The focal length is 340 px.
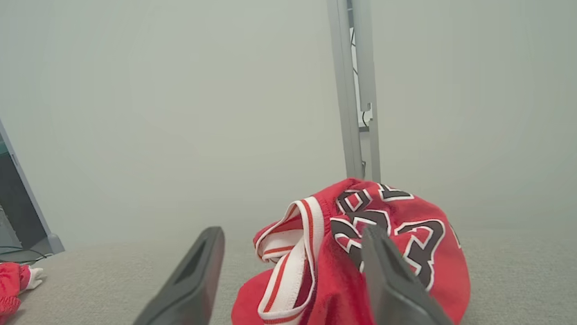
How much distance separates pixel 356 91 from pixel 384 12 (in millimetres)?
145

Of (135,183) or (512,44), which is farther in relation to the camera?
(135,183)

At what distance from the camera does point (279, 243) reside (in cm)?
29.3

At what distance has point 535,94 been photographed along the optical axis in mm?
611

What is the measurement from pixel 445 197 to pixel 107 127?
2.708ft

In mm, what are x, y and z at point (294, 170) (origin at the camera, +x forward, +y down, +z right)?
(783, 19, 11)

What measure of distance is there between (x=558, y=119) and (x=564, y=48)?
11.7cm

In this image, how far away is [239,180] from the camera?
829mm

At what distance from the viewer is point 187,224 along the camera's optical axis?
2.990ft

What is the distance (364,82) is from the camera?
27.56 inches

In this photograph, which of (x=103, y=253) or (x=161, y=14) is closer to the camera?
(x=103, y=253)

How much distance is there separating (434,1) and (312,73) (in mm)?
246

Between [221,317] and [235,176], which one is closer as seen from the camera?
[221,317]

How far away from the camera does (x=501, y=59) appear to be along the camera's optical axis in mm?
614

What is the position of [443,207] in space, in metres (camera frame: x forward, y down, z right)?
(0.714, 0.095, 0.326)

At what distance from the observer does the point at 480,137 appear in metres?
0.66

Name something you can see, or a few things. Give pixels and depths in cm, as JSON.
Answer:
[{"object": "jersey", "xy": [329, 288], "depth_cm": 20.7}]

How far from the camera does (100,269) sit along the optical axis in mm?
473
